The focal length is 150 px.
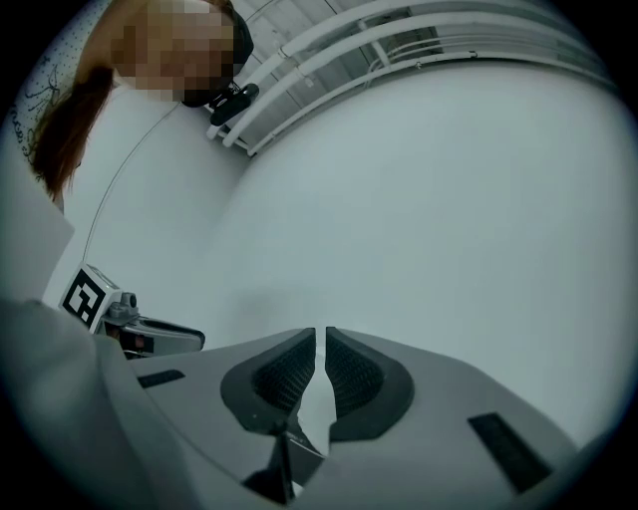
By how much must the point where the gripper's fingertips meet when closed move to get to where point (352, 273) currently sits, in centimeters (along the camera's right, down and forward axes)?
(6.4, -2.0, 15.1)

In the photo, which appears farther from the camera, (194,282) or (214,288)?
(194,282)

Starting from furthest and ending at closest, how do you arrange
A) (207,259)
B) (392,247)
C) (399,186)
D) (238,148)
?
(238,148)
(207,259)
(399,186)
(392,247)

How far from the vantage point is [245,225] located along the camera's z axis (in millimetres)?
614

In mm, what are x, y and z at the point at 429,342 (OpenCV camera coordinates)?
(143, 115, 154)

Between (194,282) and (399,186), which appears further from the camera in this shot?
(194,282)

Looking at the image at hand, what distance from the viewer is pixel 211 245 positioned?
840mm

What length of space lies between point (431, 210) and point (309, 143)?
64.8 centimetres

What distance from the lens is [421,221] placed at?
0.220 meters

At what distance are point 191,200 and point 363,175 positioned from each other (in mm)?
1169

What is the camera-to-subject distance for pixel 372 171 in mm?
324

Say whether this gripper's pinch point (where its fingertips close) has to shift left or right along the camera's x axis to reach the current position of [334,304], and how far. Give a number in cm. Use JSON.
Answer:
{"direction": "right", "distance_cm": 3.3}

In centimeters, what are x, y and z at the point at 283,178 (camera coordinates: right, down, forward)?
(-15.2, -32.0, 58.9)

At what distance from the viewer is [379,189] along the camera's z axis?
0.293 m

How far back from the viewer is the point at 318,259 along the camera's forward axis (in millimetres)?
312

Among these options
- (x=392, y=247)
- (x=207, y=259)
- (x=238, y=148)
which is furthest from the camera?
(x=238, y=148)

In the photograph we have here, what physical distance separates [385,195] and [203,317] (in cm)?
79.7

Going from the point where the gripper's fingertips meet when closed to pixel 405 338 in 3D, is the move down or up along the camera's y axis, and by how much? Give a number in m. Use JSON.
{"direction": "down", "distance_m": 0.062}

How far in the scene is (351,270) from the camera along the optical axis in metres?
0.261

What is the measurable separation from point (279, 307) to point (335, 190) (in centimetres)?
31.6

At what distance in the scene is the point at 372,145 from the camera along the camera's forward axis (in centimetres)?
36.3

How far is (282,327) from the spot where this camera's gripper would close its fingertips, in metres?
0.225

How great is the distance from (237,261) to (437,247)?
1.927 ft

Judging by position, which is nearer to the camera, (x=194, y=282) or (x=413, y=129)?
(x=413, y=129)

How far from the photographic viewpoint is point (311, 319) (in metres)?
0.266

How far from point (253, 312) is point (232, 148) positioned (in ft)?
5.212

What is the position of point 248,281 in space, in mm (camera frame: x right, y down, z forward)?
(-216, 83, 430)
